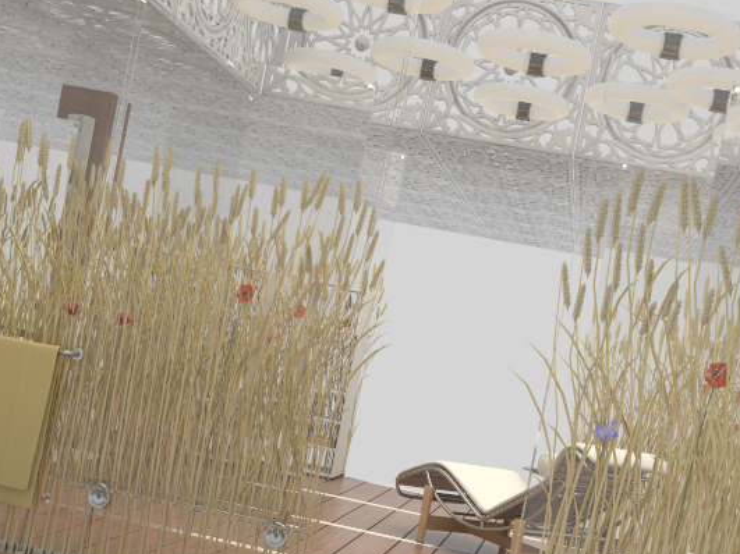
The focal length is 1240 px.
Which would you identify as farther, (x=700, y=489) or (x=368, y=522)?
(x=368, y=522)

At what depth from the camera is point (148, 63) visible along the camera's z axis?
4964 mm

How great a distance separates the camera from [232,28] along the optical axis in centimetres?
492

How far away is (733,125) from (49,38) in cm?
288

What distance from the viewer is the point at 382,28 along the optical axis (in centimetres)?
481

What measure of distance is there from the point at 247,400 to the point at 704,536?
2.07 meters

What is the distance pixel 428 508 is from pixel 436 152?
4.25 m

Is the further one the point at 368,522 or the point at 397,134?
the point at 397,134

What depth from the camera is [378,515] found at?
7.97 metres

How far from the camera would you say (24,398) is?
4.85 m

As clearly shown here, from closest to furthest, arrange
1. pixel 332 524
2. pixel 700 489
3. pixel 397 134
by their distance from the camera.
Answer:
pixel 700 489 < pixel 332 524 < pixel 397 134

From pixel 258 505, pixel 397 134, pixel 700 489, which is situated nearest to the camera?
pixel 700 489

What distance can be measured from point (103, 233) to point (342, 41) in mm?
1201

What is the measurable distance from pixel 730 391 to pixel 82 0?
121 inches

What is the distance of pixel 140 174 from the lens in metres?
4.93

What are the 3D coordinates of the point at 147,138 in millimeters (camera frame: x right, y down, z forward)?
(-877, -542, 4941)

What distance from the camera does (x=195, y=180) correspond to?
4.89 m

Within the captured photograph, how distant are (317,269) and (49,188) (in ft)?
3.74

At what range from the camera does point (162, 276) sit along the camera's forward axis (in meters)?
4.88

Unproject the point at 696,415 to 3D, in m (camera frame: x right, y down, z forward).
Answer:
(0.88, 0.37, 3.28)

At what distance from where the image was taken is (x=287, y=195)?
4.82 metres

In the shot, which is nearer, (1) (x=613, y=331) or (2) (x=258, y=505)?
(1) (x=613, y=331)

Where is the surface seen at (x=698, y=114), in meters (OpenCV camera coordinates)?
(0.89, -0.44, 3.35)
